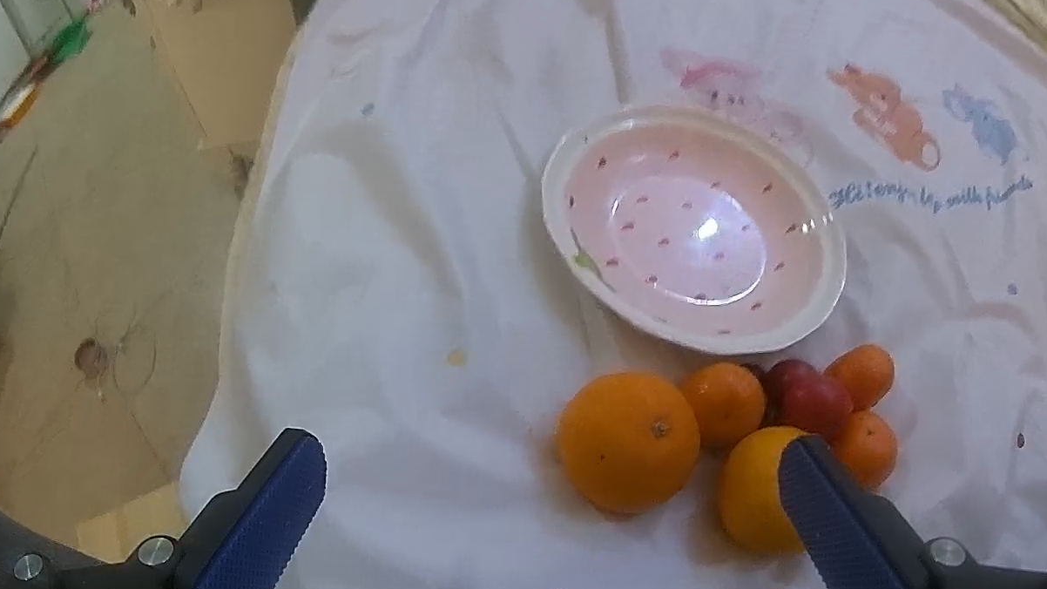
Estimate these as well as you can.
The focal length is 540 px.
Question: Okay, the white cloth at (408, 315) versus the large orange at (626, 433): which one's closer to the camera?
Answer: The large orange.

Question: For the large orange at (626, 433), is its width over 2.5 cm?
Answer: Yes.

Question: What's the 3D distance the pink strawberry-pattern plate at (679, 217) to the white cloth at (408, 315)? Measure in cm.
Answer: 18.7 cm.

